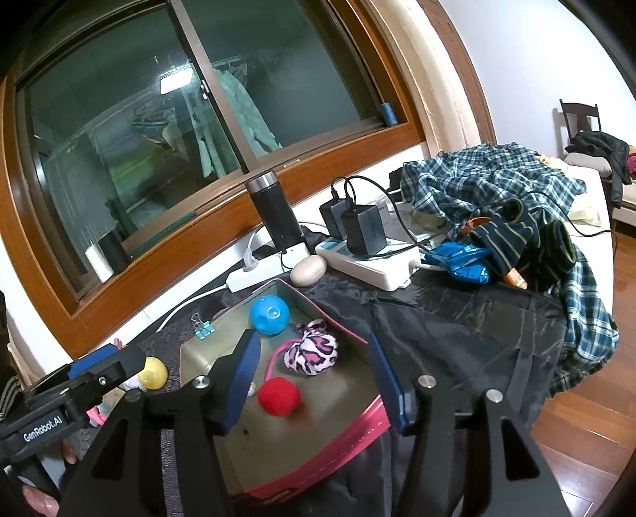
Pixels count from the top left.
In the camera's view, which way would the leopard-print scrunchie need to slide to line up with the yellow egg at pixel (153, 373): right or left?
left
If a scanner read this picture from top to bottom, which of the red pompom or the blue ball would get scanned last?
the red pompom
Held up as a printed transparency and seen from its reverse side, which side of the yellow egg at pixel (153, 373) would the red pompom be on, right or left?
left
